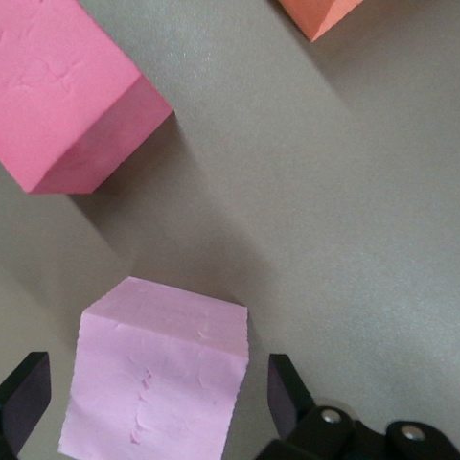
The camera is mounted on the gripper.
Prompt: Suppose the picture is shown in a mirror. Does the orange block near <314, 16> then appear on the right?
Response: no

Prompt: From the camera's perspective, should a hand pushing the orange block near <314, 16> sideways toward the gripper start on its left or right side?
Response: right

